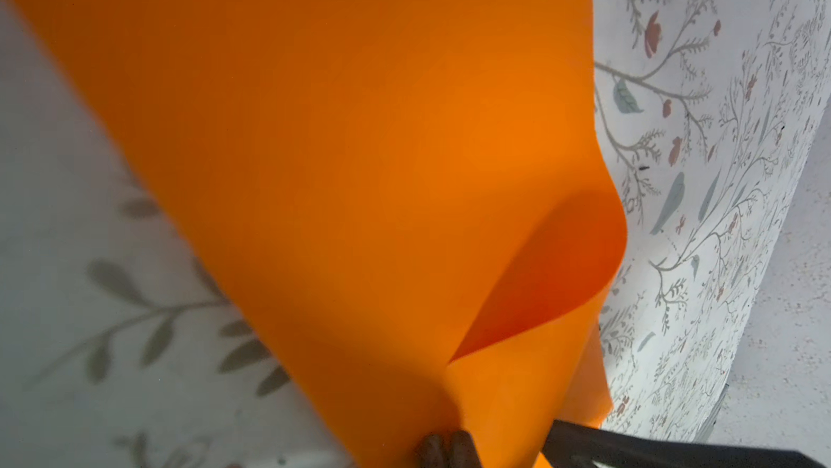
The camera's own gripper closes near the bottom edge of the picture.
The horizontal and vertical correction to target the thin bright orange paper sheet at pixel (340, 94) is 16 millimetres left and 83 millimetres up.
